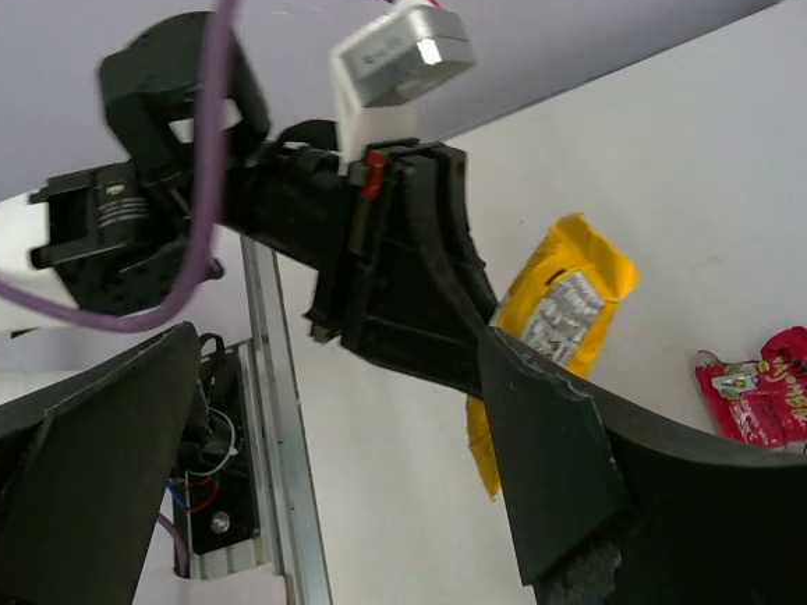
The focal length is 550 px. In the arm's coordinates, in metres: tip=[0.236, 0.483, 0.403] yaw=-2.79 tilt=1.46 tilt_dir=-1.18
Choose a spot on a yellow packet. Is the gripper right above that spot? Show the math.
Yellow packet: pixel (560, 304)
Where the gripper would land: (499, 530)
Offset right in the image: about 0.064 m
Offset up in the image: about 0.040 m
Image right, in the arm's axes = (cos(yaw), sin(yaw)) = (cos(-2.79), sin(-2.79)) = (-0.939, -0.344)
Image up, in the arm's axes = (-sin(yaw), cos(yaw)) = (0.344, -0.939)
Move = offset right * image right + offset up * image up = 0.064 * (-0.939, -0.344) + 0.040 * (0.344, -0.939) = (-0.046, -0.060) m
Goal = tip + move = (0.236, 0.483) + (-0.046, -0.060) = (0.190, 0.423) m
Length of the move = sqrt((-0.046)^2 + (-0.060)^2) = 0.076 m
Lined up (within 0.02 m)? 0.076 >= 0.02, so no
